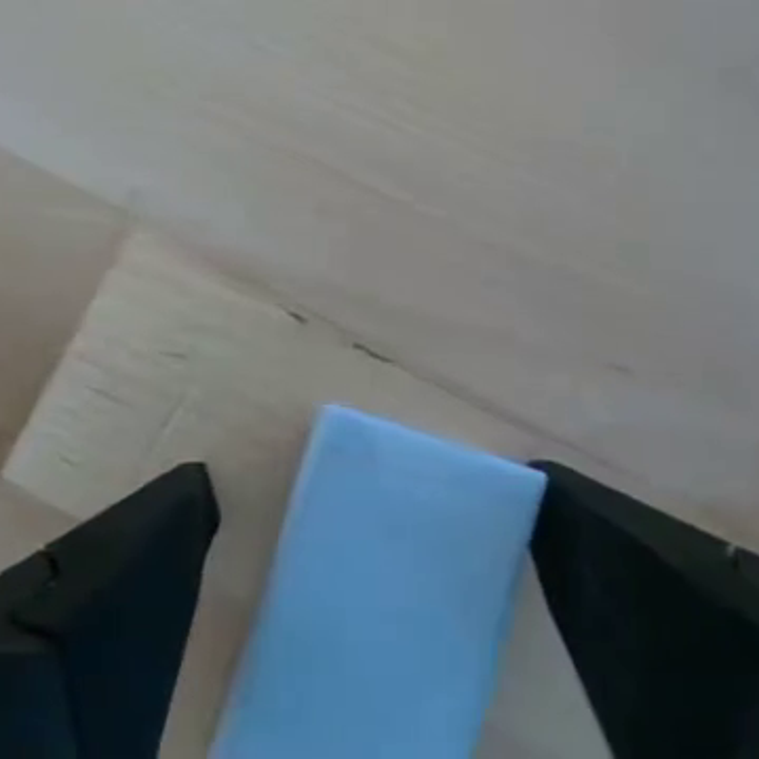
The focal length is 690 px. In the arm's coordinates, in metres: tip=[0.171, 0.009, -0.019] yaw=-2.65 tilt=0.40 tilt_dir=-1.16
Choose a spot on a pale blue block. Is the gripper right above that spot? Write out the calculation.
Pale blue block: at (374, 601)
Spot straight below the gripper: (375, 494)
Offset right in the picture ≈ -0.003 m
Offset up in the picture ≈ -0.013 m
Picture right, in the arm's axes = (cos(yaw), sin(yaw)) = (cos(-2.65), sin(-2.65)) = (-0.882, -0.472)
Picture up, in the arm's axes = (-sin(yaw), cos(yaw)) = (0.472, -0.882)
Move = offset right × picture right + offset up × picture up = -0.003 × (-0.882, -0.472) + (-0.013) × (0.472, -0.882) = (-0.003, 0.013) m
Goal = tip + move = (0.171, 0.009) + (-0.003, 0.013) = (0.168, 0.022) m
Length of the move = √((-0.003)² + 0.013²) = 0.013 m
Lined up (within 0.02 m)? 0.013 < 0.02, so yes
